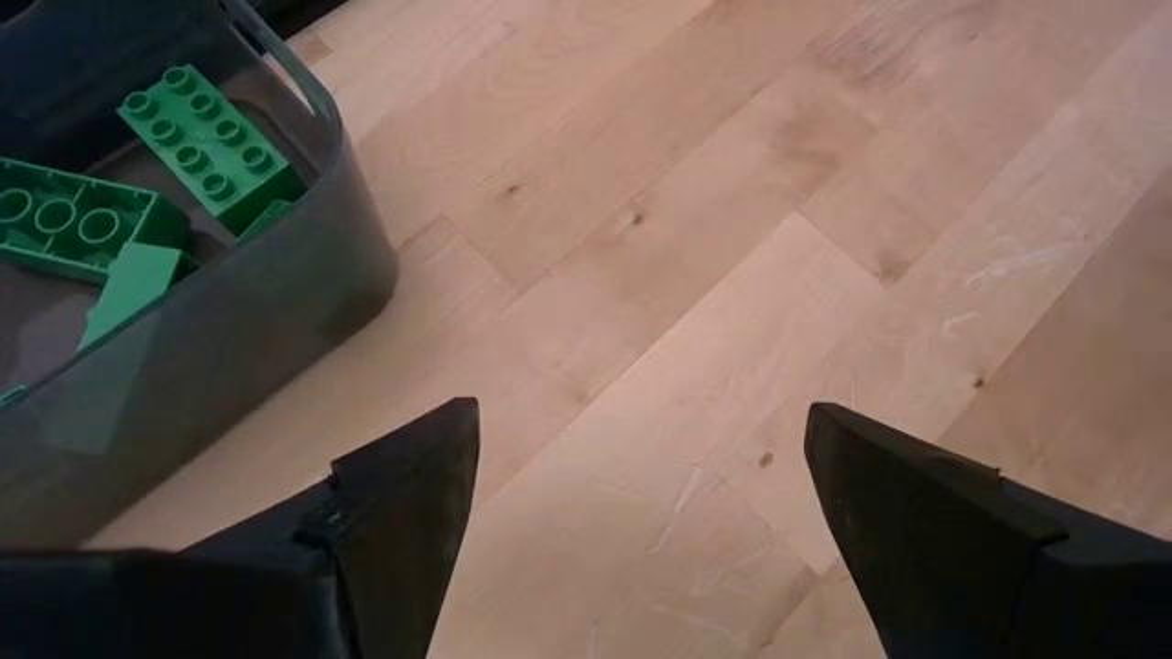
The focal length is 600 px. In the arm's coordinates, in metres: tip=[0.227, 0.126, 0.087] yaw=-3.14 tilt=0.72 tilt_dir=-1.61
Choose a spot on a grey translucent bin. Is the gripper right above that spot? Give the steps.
Grey translucent bin: at (119, 409)
Going straight down, the gripper lands at: (611, 495)
Offset right in the image ≈ -0.132 m
Offset up in the image ≈ 0.015 m
Image right, in the arm's axes = (cos(yaw), sin(yaw)) = (cos(-3.14), sin(-3.14)) = (-1.000, -0.002)
Image up, in the arm's axes = (-sin(yaw), cos(yaw)) = (0.002, -1.000)
Move = offset right · image right + offset up · image up = -0.132 · (-1.000, -0.002) + 0.015 · (0.002, -1.000) = (0.132, -0.015) m
New position = tip + move = (0.227, 0.126) + (0.132, -0.015) = (0.359, 0.111) m
Distance to move = √(0.132² + (-0.015)²) = 0.133 m
Lined up (within 0.02 m)? 0.133 ≥ 0.02, so no
